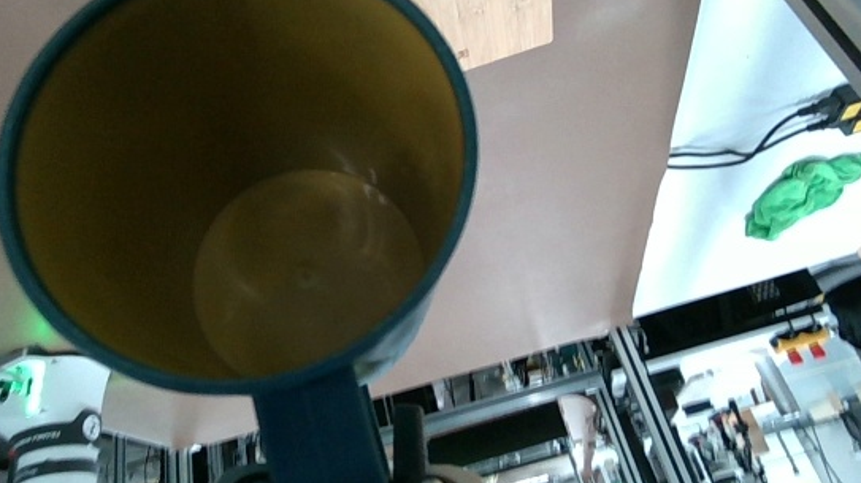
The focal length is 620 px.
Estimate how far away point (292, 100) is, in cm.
15.2
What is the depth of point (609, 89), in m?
0.71
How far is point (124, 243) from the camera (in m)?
0.14
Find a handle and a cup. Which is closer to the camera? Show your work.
Handle: pixel (317, 425), depth ≈ 10.5 cm
Cup: pixel (237, 163), depth ≈ 16.9 cm
Comparison: 10.5 < 16.9
Closer to the camera: handle
